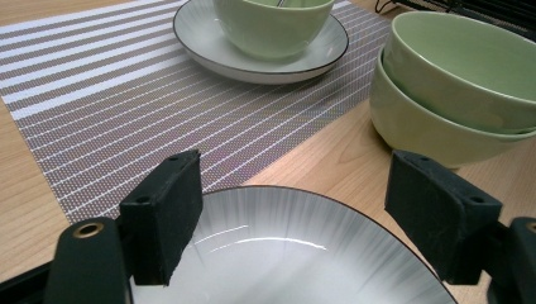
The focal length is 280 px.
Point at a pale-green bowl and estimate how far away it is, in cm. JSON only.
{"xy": [271, 31], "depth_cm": 26.9}
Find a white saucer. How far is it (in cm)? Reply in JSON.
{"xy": [209, 47], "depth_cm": 30.9}
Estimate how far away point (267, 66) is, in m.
0.312
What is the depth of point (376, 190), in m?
0.230
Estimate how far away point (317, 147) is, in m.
0.251
